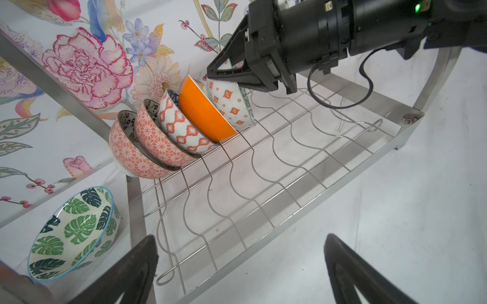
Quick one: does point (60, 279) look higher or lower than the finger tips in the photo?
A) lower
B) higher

A)

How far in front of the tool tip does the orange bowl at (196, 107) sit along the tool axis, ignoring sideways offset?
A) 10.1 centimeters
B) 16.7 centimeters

B)

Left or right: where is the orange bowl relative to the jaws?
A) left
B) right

A)

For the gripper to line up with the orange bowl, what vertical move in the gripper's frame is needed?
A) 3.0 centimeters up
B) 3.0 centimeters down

A)

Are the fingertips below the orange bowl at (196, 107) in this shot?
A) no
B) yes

B)

